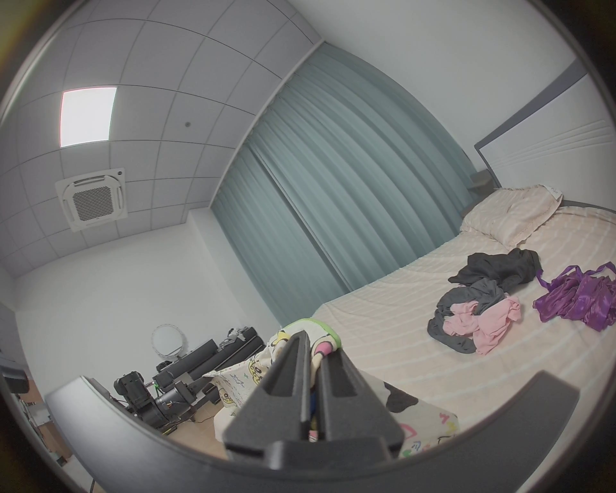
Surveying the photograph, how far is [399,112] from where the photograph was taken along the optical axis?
3.830ft

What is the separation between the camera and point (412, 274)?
1013 millimetres

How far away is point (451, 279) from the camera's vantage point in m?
0.53

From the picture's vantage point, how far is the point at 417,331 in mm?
535

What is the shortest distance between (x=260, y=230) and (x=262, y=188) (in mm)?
609

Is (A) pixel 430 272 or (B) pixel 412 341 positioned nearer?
(B) pixel 412 341

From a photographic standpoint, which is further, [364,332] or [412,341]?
[364,332]

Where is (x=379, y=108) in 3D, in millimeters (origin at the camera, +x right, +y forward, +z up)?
(704, 1240, 1344)

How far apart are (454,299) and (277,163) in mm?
2187

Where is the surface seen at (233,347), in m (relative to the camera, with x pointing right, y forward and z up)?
(-1.080, 2.092, -1.475)

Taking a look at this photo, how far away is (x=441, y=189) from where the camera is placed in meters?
1.18

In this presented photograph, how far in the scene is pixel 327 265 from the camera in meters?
1.97

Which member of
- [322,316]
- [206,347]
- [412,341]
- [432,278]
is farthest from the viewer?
[206,347]

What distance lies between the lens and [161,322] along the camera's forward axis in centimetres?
185.8

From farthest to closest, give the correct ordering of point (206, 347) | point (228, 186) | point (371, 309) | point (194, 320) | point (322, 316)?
1. point (228, 186)
2. point (194, 320)
3. point (206, 347)
4. point (322, 316)
5. point (371, 309)

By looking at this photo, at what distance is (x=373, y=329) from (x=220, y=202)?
123.35 inches

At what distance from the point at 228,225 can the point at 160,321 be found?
1966mm

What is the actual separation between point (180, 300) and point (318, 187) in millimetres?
2688

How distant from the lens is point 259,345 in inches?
91.99

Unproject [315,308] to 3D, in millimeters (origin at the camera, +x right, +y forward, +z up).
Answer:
(119, 2220, -854)

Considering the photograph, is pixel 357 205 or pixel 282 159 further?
pixel 282 159

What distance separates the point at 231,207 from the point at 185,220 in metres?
1.17

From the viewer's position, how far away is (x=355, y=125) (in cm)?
140.4
